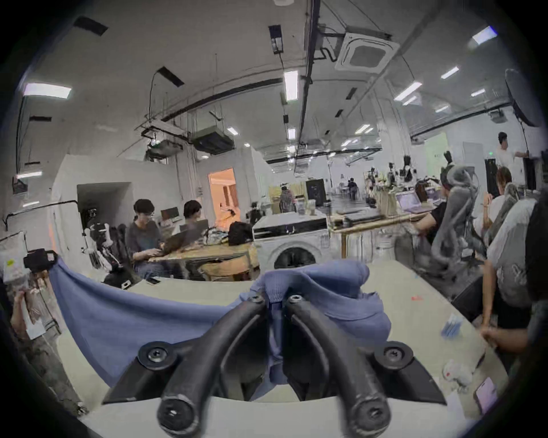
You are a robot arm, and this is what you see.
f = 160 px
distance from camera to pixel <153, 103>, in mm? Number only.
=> 3353
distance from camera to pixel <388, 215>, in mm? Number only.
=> 1125
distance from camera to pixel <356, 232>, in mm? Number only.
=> 1168
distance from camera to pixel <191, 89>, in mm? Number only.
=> 3292
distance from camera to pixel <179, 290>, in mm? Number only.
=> 930
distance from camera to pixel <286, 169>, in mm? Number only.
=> 7707
